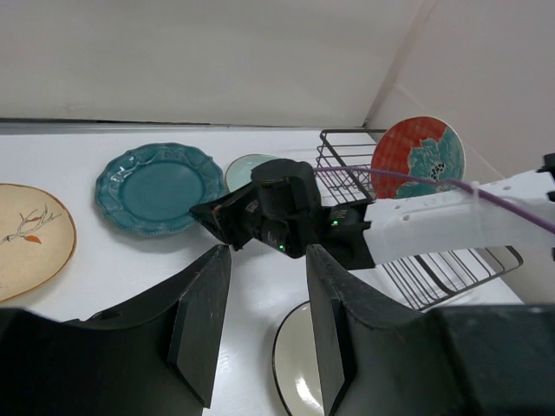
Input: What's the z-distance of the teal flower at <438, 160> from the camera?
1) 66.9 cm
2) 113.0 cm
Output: 1)
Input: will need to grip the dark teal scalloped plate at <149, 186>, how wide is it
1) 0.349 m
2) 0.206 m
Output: 2)
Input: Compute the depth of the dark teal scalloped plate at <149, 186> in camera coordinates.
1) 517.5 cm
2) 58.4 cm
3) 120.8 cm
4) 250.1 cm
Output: 2)
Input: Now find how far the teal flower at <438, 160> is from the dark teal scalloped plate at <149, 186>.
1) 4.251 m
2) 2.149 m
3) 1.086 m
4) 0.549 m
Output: 4)
